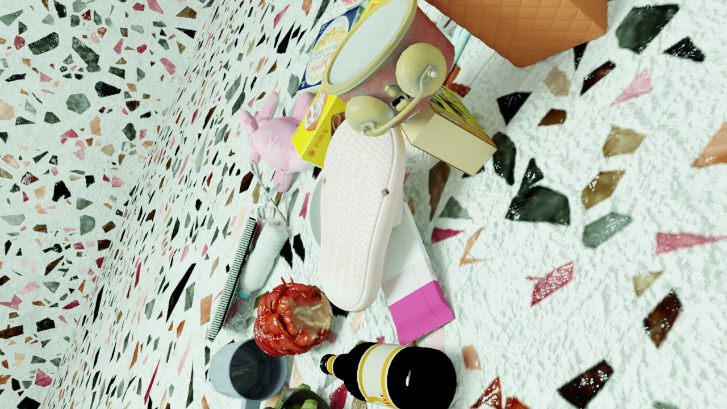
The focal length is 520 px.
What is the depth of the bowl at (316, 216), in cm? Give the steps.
Endpoints: (307, 211), (403, 211)
Actual size ≈ 12.1 cm
Apparent size = 403 − 307 = 96 px
Distance = focal length × actual size / apparent size = 520 × 12.1 / 96 = 65.5 cm
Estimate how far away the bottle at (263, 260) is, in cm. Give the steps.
Endpoints: (280, 222), (243, 297)
Actual size ≈ 14.1 cm
Apparent size = √((280 − 243)² + (297 − 222)²) = 84 px
Distance = focal length × actual size / apparent size = 520 × 14.1 / 84 = 87.3 cm
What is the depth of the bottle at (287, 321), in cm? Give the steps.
Endpoints: (255, 318), (332, 318)
Actual size ≈ 10.1 cm
Apparent size = 332 − 255 = 77 px
Distance = focal length × actual size / apparent size = 520 × 10.1 / 77 = 68.2 cm
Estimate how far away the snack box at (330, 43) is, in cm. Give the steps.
Endpoints: (347, 10), (300, 92)
Actual size ≈ 16.7 cm
Apparent size = √((347 − 300)² + (92 − 10)²) = 95 px
Distance = focal length × actual size / apparent size = 520 × 16.7 / 95 = 91.4 cm
